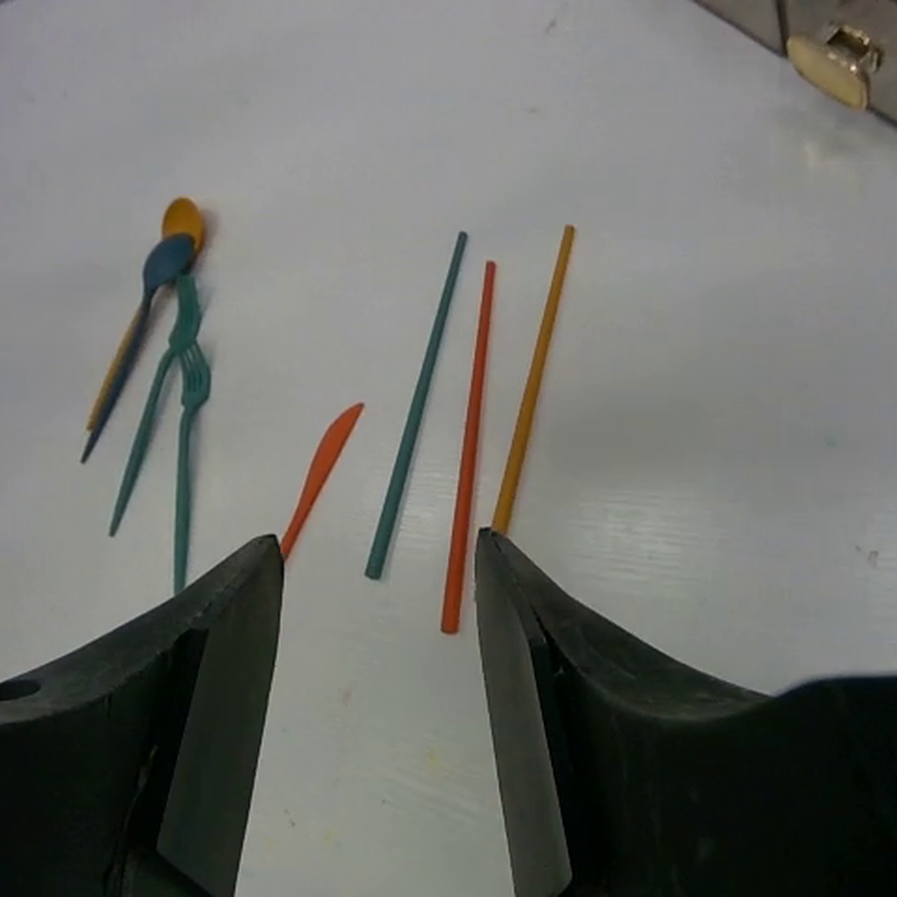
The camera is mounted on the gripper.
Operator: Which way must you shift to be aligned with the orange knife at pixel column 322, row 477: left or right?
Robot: left
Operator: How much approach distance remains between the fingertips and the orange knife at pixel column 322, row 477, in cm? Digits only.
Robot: 17.1
